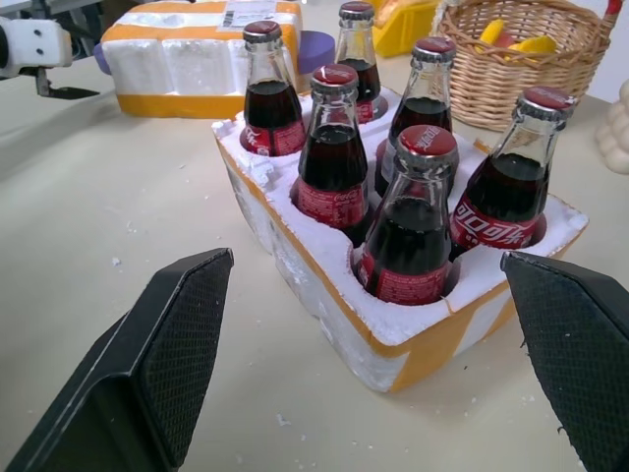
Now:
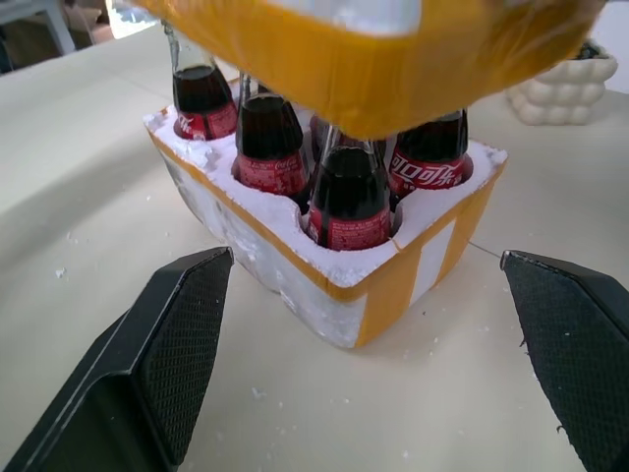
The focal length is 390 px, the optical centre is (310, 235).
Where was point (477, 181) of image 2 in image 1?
[548, 246]
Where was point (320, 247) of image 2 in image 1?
[368, 294]
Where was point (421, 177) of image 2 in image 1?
[486, 232]
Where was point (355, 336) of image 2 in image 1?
[389, 384]
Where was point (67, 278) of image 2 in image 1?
[120, 266]
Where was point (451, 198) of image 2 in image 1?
hidden
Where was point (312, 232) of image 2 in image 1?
[362, 275]
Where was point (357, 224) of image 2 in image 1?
[410, 279]
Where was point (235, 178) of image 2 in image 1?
[292, 202]
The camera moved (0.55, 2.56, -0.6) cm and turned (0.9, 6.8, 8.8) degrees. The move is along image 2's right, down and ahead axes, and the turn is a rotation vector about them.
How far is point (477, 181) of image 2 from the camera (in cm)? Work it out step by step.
Match in image 1: (548, 246)
Lens distortion: small
Without the rotation = (548, 246) rotated by (-0.9, -6.8, -8.8) degrees = (488, 220)
Parallax in y = 220 - 181 = 39 px
Pixels from centre = 220 - 235 = -15 px
Depth = (focal length * move down - pixels from centre * move ahead) / parallax = (390 * 2.56 - (-15) * (-0.6)) / 39 = (998.4 - 9) / 39 = 989.4 / 39 = 25.4 cm
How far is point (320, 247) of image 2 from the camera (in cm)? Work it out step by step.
Match in image 1: (368, 294)
Lens distortion: small
Without the rotation = (368, 294) rotated by (-0.9, -6.8, -8.8) degrees = (330, 294)
Parallax in y = 294 - 247 = 47 px
Pixels from centre = 294 - 235 = 59 px
Depth = (focal length * move down - pixels from centre * move ahead) / parallax = (390 * 2.56 - 59 * (-0.6)) / 47 = (998.4 - (-35.4)) / 47 = 1033.8 / 47 = 22.0 cm
